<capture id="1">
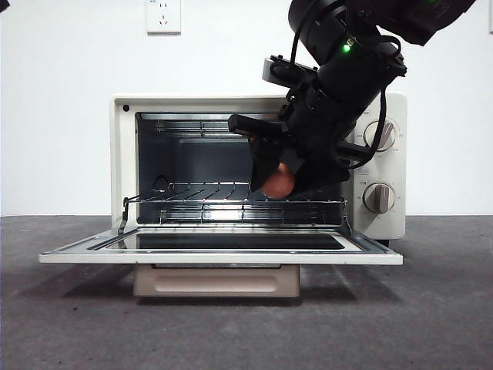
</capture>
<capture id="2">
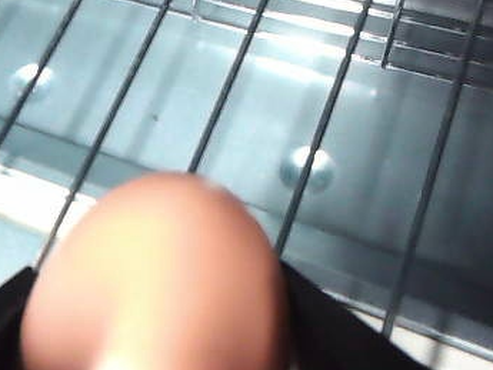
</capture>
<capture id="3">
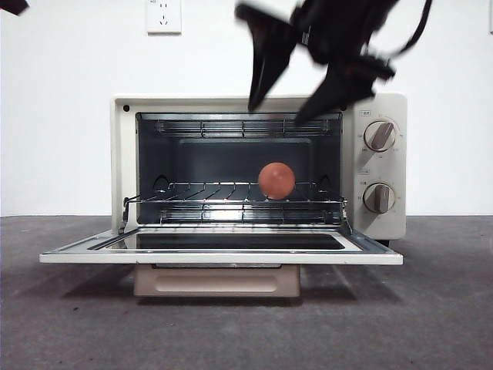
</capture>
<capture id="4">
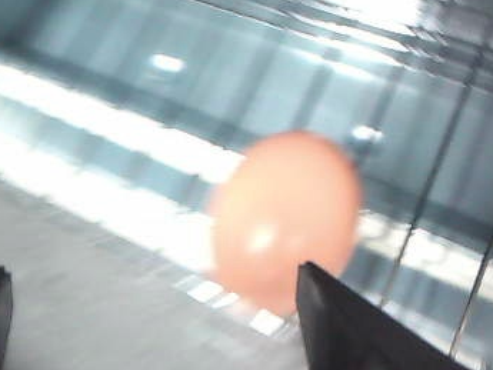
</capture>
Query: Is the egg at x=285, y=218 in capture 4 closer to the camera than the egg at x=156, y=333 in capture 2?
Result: Nope.
